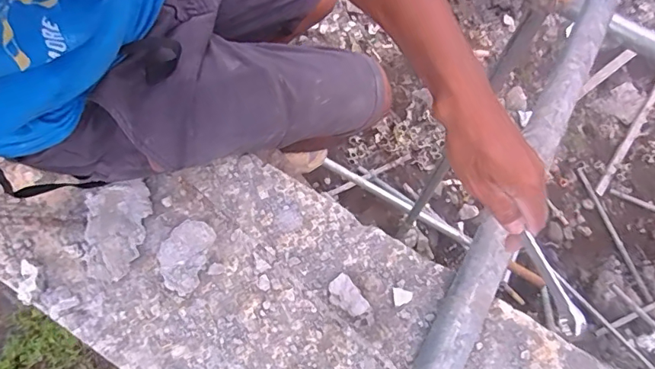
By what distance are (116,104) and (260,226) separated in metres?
0.217

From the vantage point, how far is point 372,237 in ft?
1.935

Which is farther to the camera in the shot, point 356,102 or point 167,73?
point 356,102

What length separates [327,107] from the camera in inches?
24.04

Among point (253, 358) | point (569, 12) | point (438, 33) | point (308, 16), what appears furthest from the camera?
point (569, 12)

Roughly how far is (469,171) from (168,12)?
15.54 inches

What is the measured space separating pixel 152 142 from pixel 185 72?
0.277 ft

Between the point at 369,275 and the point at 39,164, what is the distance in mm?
396

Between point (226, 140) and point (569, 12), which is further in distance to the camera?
point (569, 12)

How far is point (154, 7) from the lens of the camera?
525 millimetres

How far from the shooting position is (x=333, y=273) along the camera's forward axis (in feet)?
1.862

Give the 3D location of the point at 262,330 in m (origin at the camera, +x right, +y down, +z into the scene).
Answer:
(-0.074, 0.165, 0.539)

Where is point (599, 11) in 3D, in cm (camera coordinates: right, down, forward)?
(40.2, -25.5, 70.4)

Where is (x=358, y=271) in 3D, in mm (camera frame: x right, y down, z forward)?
(37, 104, 569)

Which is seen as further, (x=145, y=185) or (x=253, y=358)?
(x=145, y=185)

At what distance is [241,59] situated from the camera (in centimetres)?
56.8

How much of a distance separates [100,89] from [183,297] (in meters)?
0.247

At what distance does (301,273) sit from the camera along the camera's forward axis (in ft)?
1.861

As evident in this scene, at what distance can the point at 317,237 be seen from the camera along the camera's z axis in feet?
1.921

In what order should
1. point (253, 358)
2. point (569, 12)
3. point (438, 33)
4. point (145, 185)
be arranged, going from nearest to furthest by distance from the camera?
point (438, 33) < point (253, 358) < point (145, 185) < point (569, 12)

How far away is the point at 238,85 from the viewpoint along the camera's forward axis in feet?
1.824

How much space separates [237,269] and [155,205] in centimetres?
13.2

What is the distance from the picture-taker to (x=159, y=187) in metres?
0.603
